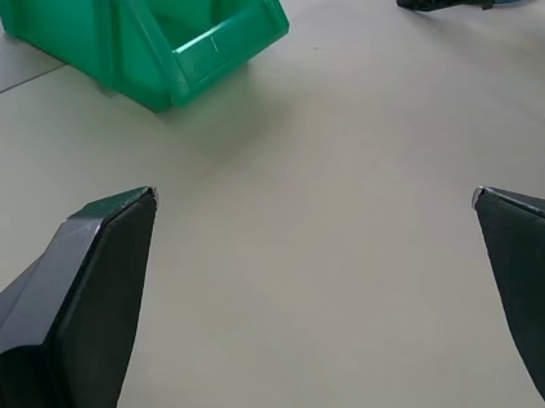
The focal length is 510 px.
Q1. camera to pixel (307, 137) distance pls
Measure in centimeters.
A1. About 31.7 centimeters.

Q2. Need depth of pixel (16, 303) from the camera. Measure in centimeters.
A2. About 6.5 centimeters.

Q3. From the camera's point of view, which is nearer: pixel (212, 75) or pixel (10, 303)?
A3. Pixel (10, 303).

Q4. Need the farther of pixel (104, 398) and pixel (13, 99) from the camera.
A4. Pixel (13, 99).

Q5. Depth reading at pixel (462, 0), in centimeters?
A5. About 43.0 centimeters.

